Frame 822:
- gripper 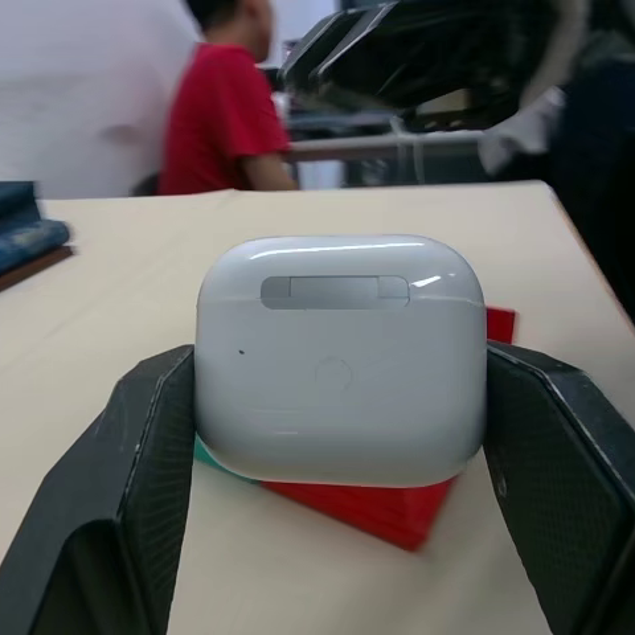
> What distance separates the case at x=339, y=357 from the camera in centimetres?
8.9 cm
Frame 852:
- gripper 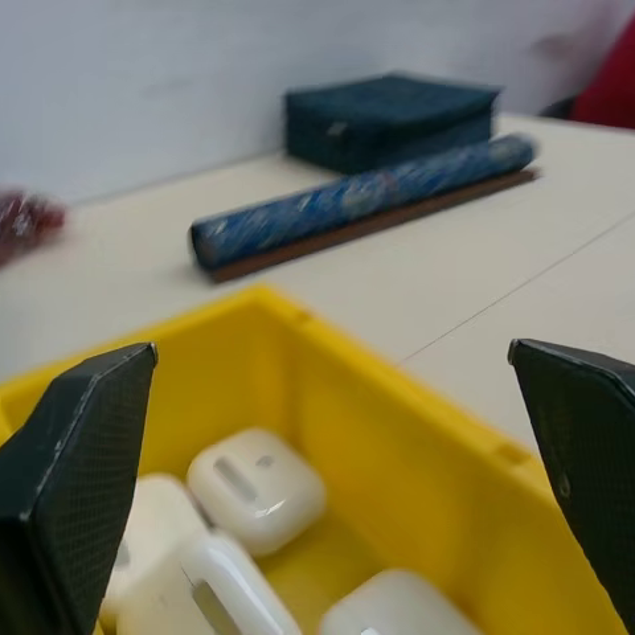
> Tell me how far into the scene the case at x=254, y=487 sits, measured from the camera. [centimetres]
20.6 cm
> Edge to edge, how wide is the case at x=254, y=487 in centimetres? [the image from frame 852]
4.3 cm
